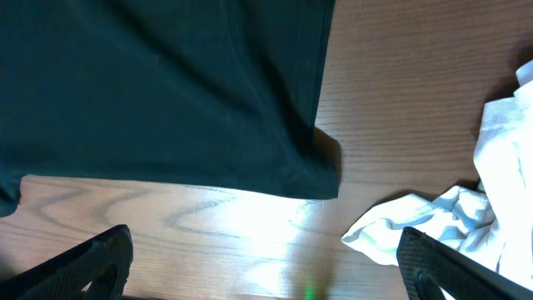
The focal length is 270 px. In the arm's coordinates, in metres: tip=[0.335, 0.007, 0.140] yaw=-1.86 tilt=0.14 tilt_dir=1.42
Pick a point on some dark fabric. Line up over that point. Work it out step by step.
Dark fabric: at (160, 91)
Where the gripper would land: (290, 113)
Gap right in the image ~ -0.119 m
Gap up in the image ~ 0.014 m
Image right, in the arm's axes = (cos(yaw), sin(yaw)) = (cos(-1.86), sin(-1.86)) = (-0.285, -0.958)
Image up, in the arm's axes = (-sin(yaw), cos(yaw)) = (0.958, -0.285)
Move = gap right * image right + gap up * image up = -0.119 * (-0.285, -0.958) + 0.014 * (0.958, -0.285) = (0.047, 0.110) m
Target = tip + move = (0.335, 0.007) + (0.047, 0.110) = (0.382, 0.117) m
Length of the move = sqrt(0.047**2 + 0.110**2) = 0.120 m
Already lined up (within 0.02 m)? 0.120 >= 0.02, so no
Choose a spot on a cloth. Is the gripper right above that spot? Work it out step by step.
Cloth: at (478, 220)
Where the gripper would land: (290, 113)
Gap right in the image ~ 0.164 m
Gap up in the image ~ -0.080 m
Image right, in the arm's axes = (cos(yaw), sin(yaw)) = (cos(-1.86), sin(-1.86)) = (-0.285, -0.958)
Image up, in the arm's axes = (-sin(yaw), cos(yaw)) = (0.958, -0.285)
Move = gap right * image right + gap up * image up = 0.164 * (-0.285, -0.958) + (-0.080) * (0.958, -0.285) = (-0.123, -0.134) m
Target = tip + move = (0.335, 0.007) + (-0.123, -0.134) = (0.212, -0.127) m
Length of the move = sqrt((-0.123)**2 + (-0.134)**2) = 0.182 m
Lined up (within 0.02 m)? 0.182 >= 0.02, so no
